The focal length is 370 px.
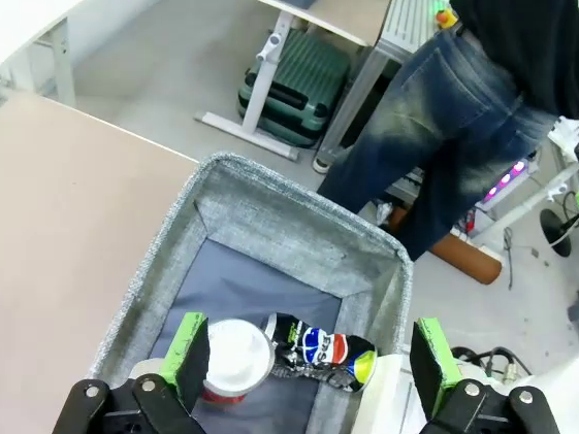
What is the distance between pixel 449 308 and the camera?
151.1cm

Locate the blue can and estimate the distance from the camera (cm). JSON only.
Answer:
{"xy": [323, 348], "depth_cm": 32.7}

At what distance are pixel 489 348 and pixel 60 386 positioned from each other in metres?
1.702

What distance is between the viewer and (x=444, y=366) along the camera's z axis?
104mm

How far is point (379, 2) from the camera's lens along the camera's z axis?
1376 mm

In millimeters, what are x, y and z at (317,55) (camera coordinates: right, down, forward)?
(136, -788, 1702)

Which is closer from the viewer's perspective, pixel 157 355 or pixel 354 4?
pixel 157 355

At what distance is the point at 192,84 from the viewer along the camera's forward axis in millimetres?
1666

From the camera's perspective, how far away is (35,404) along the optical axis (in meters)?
0.255

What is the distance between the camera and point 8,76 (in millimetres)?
1339

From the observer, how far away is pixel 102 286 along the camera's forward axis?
335 millimetres

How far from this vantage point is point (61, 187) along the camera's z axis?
0.370 meters

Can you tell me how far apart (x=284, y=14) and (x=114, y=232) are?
1.066 metres

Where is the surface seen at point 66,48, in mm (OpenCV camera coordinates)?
(-507, -391, 690)

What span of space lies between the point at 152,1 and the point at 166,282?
2188 millimetres

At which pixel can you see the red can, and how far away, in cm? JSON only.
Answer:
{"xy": [235, 362], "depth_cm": 21.9}

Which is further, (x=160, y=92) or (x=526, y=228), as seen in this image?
(x=526, y=228)

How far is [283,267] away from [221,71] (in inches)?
63.61

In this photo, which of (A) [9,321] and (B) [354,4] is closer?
(A) [9,321]
